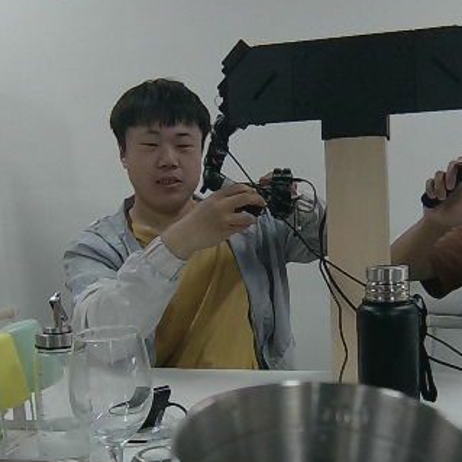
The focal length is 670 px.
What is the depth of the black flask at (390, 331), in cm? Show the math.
Actual size ≈ 7.0 cm
Edge pixels: (357, 331), (420, 331)
Size in pixels = 420 - 357 = 63 px
Distance from the camera = focal length · actual size / size in pixels = 670 · 7.0 / 63 = 74.4 cm
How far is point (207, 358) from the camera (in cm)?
136.8
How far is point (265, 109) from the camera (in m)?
1.072
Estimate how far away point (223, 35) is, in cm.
237.0
